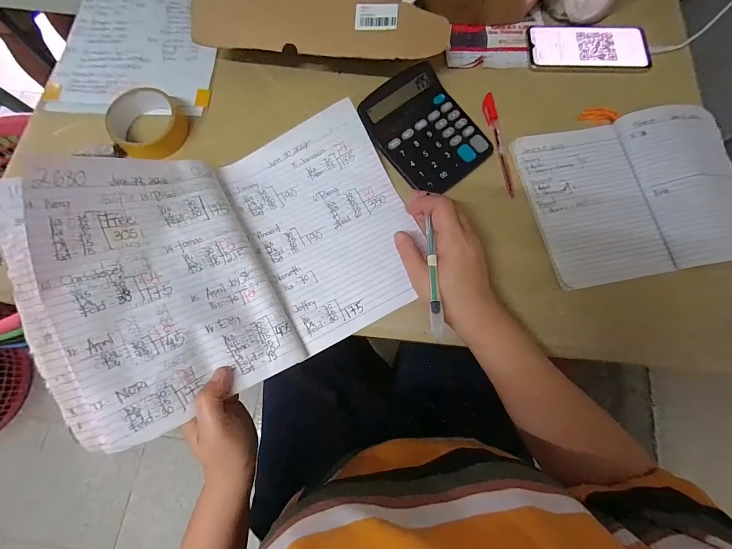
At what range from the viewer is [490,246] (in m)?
0.377

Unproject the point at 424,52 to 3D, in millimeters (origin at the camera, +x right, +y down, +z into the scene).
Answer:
(70, -265, 383)

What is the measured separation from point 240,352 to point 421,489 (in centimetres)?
20.6

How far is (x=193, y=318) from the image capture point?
0.996 ft

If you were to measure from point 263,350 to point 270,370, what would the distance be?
0.022m

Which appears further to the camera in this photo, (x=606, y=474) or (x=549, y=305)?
(x=549, y=305)

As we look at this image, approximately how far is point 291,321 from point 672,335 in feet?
1.464

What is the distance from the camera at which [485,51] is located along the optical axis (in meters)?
0.440

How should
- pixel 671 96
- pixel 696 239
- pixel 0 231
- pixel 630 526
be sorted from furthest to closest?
pixel 671 96 > pixel 696 239 > pixel 0 231 > pixel 630 526

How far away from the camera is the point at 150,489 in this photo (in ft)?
3.013

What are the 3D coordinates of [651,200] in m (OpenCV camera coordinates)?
(0.332, -0.086, 0.374)

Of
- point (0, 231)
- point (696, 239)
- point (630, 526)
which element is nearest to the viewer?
point (630, 526)

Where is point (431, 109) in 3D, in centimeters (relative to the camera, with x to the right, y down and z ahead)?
(8.1, -20.5, 39.8)

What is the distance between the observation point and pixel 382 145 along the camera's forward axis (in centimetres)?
38.6

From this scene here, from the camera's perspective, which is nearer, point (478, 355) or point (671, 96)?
point (478, 355)

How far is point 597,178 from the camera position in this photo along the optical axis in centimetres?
38.9

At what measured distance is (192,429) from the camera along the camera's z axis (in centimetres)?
27.9

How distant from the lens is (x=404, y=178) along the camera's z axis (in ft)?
1.263

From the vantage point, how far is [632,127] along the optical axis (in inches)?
15.32

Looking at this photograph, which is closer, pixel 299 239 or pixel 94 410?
pixel 94 410

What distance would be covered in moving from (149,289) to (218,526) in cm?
22.2

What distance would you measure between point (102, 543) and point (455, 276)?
3.974 ft

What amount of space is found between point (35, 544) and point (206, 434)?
111.2 cm
